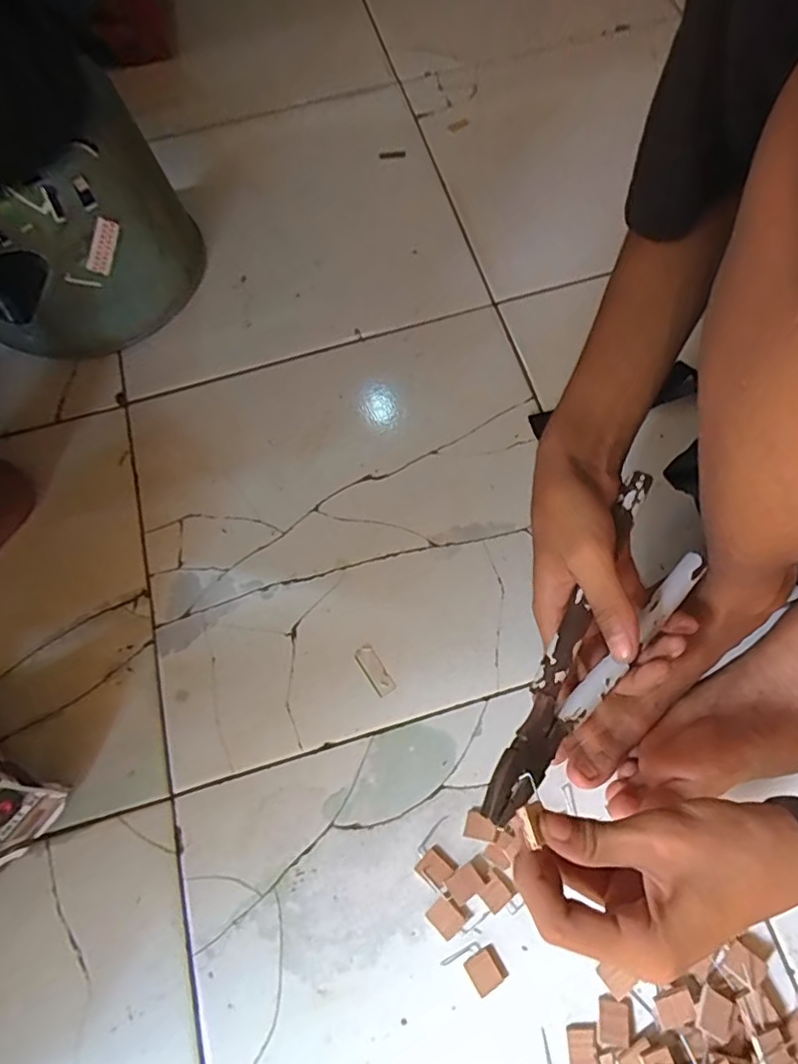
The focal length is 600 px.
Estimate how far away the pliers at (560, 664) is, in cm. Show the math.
Edges: (650, 476), (488, 821)
Real span across the view: about 22.6 cm
Span in pixels = sqrt((650 - 488)^2 + (821 - 476)^2) = 381 px
Depth = focal length * real span / span in pixels = 600 * 22.6 / 381 = 35.6 cm
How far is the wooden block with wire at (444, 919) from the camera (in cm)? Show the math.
Edges: (434, 902), (460, 932)
Real span across the view: about 2.9 cm
Span in pixels = sqrt((460 - 434)^2 + (932 - 902)^2) = 40 px
Depth = focal length * real span / span in pixels = 600 * 2.9 / 40 = 43.5 cm
